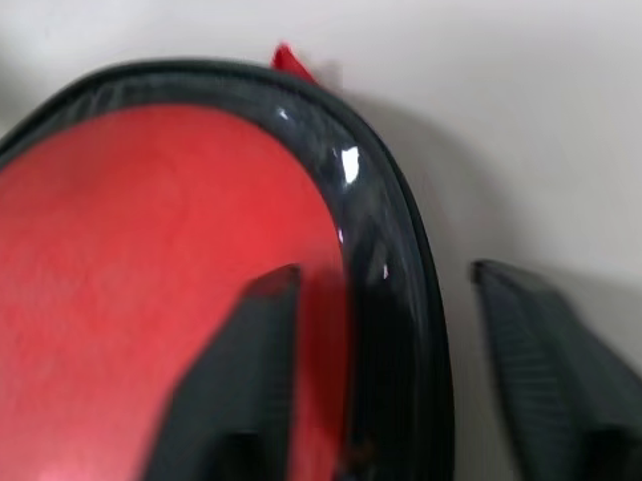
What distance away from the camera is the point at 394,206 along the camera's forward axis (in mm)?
100

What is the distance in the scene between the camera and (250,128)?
131 millimetres

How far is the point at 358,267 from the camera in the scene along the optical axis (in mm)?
102

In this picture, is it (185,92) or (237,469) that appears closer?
(237,469)

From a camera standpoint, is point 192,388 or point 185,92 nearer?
point 192,388

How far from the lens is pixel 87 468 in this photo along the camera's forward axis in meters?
0.11

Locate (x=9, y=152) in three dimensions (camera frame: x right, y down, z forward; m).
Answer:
(-0.097, -0.028, 0.165)

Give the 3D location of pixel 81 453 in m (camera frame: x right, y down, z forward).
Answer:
(-0.051, 0.045, 0.112)

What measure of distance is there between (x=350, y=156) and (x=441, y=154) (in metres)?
0.03

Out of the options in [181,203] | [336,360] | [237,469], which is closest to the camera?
[237,469]

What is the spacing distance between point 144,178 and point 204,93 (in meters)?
0.03

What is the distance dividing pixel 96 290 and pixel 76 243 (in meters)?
0.02

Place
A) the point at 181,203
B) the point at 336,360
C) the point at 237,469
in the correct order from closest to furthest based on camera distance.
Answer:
the point at 237,469 < the point at 336,360 < the point at 181,203

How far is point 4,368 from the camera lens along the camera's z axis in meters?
0.13

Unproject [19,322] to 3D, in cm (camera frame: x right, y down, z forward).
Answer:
(-7.6, 2.1, 13.4)

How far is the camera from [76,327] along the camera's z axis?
0.13 metres

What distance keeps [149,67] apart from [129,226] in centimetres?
4.9

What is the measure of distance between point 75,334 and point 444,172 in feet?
0.32

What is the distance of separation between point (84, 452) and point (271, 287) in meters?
0.06

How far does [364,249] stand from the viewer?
0.333ft

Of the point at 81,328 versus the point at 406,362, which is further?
the point at 81,328

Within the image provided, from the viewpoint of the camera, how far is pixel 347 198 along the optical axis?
10.9cm

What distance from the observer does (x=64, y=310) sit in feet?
0.43
